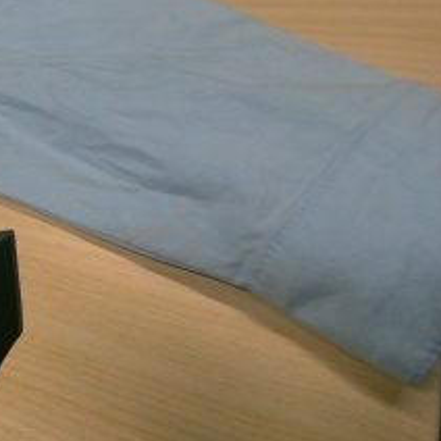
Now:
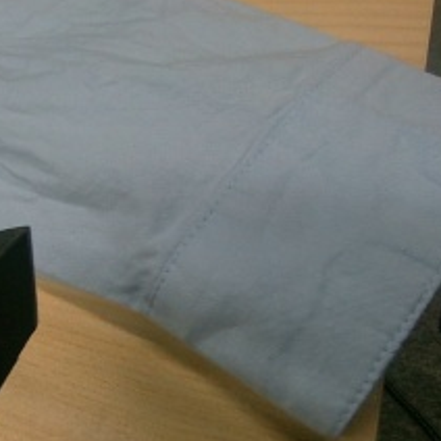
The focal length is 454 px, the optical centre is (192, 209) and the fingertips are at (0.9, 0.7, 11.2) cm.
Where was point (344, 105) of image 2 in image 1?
[412, 128]
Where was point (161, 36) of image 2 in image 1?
[245, 63]
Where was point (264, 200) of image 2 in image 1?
[353, 197]
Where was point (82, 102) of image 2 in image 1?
[183, 112]
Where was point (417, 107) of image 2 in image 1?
out of view
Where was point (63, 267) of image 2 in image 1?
[169, 246]
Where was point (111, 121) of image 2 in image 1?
[212, 128]
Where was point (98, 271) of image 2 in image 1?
[204, 250]
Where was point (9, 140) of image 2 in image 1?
[118, 139]
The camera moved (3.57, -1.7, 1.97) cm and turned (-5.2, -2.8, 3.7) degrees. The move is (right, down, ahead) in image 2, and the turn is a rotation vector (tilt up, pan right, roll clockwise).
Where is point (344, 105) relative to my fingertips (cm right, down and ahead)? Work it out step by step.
In image 1: (412, 128)
Lens distortion: small
With the camera's turn undone = (412, 128) rotated by (5.2, 2.8, -3.7) degrees = (438, 66)
Parallax in x = 438 - 344 = 94 px
Pixels from centre = 438 - 192 = 246 px
Depth = (focal length * move right - pixels from centre * move ahead) / parallax = (454 * 3.57 - 246 * 1.97) / 94 = (1620.78 - 484.62) / 94 = 1136.16 / 94 = 12.1 cm
Right of the camera = (x - centre x) * depth / focal length = (344 - 192) * 12.1 / 454 = 4.1 cm
Down from the camera = (y - centre y) * depth / focal length = (105 - 209) * 12.1 / 454 = -2.8 cm
Offset = (right, down, depth) - fingertips = (4.1, -2.8, 12.1) - (0.9, 0.7, 11.2) = (3.2, -3.5, 0.9) cm
Between the fingers? no
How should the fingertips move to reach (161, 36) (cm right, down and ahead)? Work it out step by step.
In image 1: (245, 63)
Lens distortion: small
With the camera's turn undone = (245, 63) rotated by (5.2, 2.8, -3.7) degrees = (259, 11)
Parallax in x = 259 - 161 = 98 px
Pixels from centre = 259 - 192 = 67 px
Depth = (focal length * move right - pixels from centre * move ahead) / parallax = (454 * 3.57 - 67 * 1.97) / 98 = (1620.78 - 131.99) / 98 = 1488.79 / 98 = 15.2 cm
Right of the camera = (x - centre x) * depth / focal length = (161 - 192) * 15.2 / 454 = -1.0 cm
Down from the camera = (y - centre y) * depth / focal length = (36 - 209) * 15.2 / 454 = -5.8 cm
Offset = (right, down, depth) - fingertips = (-1.0, -5.8, 15.2) - (0.9, 0.7, 11.2) = (-1.9, -6.5, 4.0) cm
Between the fingers? no
